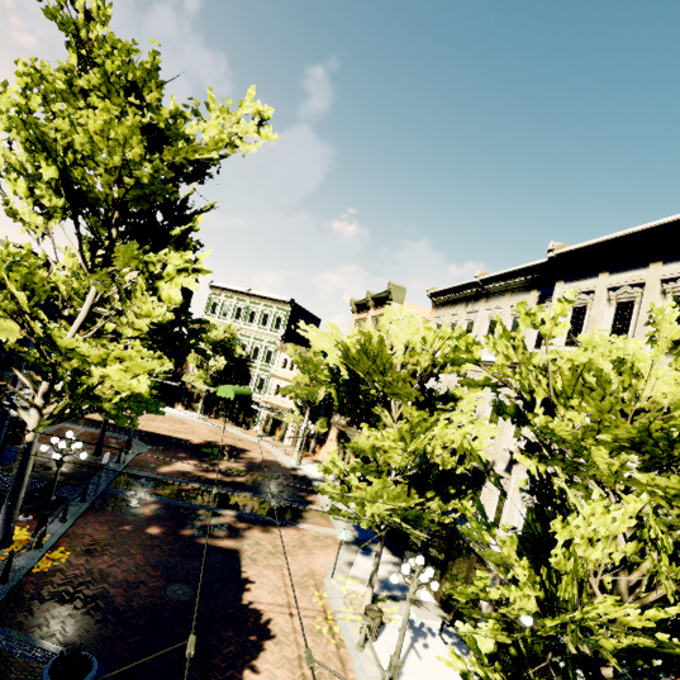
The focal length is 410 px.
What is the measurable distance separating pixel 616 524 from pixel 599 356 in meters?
3.40

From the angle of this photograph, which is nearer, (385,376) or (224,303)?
(385,376)

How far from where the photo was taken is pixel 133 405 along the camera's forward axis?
1298cm

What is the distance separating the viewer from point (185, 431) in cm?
3447

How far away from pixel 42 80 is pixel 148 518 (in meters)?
16.1

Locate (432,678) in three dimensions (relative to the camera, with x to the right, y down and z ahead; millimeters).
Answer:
(2747, 10149, 12192)

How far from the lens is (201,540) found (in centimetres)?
1669

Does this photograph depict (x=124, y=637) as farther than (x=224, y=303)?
No

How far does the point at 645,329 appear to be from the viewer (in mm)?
11216

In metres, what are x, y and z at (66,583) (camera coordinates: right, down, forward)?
(-8.27, 7.35, 11.81)

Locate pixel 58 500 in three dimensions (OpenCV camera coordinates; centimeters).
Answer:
(-1169, 669, 1627)

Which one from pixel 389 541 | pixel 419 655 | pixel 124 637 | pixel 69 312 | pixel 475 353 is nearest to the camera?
pixel 475 353

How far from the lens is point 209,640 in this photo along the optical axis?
11242 mm

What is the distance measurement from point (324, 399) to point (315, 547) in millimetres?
18929

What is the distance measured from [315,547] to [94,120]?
18.6 meters

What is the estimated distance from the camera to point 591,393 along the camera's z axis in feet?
24.2

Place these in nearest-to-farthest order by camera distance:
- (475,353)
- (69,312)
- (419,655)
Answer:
(475,353), (419,655), (69,312)

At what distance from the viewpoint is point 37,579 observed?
38.1 ft

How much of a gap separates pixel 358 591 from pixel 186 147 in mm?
17422

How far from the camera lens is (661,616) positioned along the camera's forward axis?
17.1 feet

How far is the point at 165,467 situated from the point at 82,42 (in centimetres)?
2098

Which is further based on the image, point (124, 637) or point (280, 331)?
point (280, 331)

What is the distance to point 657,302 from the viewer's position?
11.3 m
